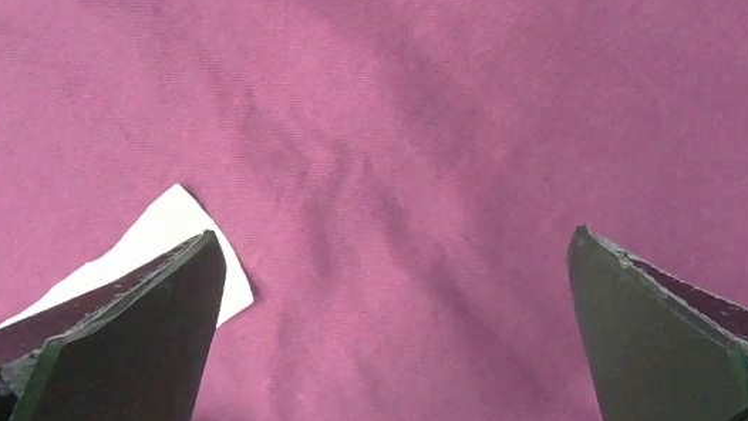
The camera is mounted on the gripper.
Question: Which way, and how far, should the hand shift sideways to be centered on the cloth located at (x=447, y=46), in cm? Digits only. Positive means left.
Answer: -2.0

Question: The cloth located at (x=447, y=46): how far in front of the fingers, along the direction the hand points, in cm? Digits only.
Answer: 11.5

